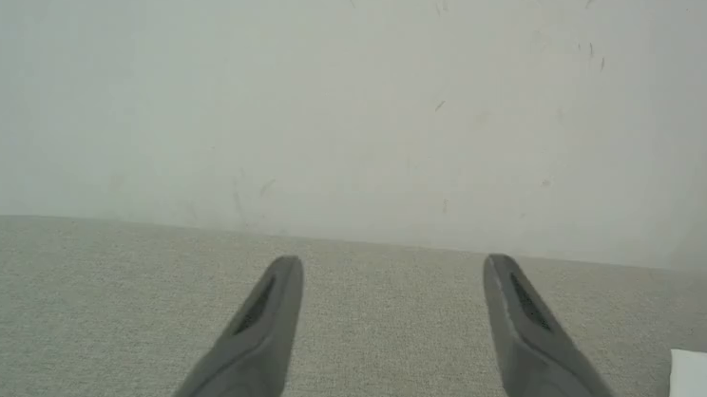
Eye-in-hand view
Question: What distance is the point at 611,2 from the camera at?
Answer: 49.5 centimetres

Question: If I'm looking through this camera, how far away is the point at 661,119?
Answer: 54.4 centimetres

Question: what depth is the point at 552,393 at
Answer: 7.2 centimetres

